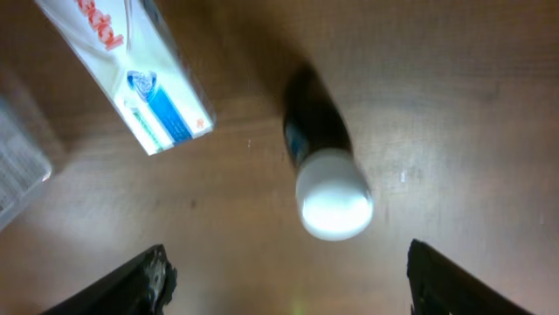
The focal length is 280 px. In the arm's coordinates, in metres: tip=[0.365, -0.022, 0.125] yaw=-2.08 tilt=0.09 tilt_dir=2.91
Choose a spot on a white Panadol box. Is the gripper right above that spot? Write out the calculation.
White Panadol box: at (113, 30)
Where the gripper would land: (273, 115)
Offset right in the picture ≈ -0.086 m
Offset up in the picture ≈ 0.061 m
Picture right, in the arm's axes = (cos(yaw), sin(yaw)) = (cos(-2.08), sin(-2.08)) = (-0.487, -0.873)
Picture up, in the arm's axes = (-sin(yaw), cos(yaw)) = (0.873, -0.487)
Move = offset right * picture right + offset up * picture up = -0.086 * (-0.487, -0.873) + 0.061 * (0.873, -0.487) = (0.095, 0.045) m
Goal = tip + move = (0.365, -0.022) + (0.095, 0.045) = (0.460, 0.023) m
Distance to move = sqrt(0.095^2 + 0.045^2) = 0.105 m
Lined up (within 0.02 m)? 0.105 >= 0.02, so no
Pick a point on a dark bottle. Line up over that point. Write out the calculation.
Dark bottle: at (334, 199)
Where the gripper would land: (273, 115)
Offset right in the picture ≈ 0.021 m
Offset up in the picture ≈ 0.011 m (measured in the arm's xy plane; from this camera angle, the point appears below the landing spot)
Picture right, in the arm's axes = (cos(yaw), sin(yaw)) = (cos(-2.08), sin(-2.08)) = (-0.487, -0.873)
Picture up, in the arm's axes = (-sin(yaw), cos(yaw)) = (0.873, -0.487)
Move = offset right * picture right + offset up * picture up = 0.021 * (-0.487, -0.873) + 0.011 * (0.873, -0.487) = (-0.001, -0.024) m
Goal = tip + move = (0.365, -0.022) + (-0.001, -0.024) = (0.364, -0.046) m
Distance to move = sqrt((-0.001)^2 + (-0.024)^2) = 0.024 m
Lined up already (within 0.02 m)? 0.024 >= 0.02, so no
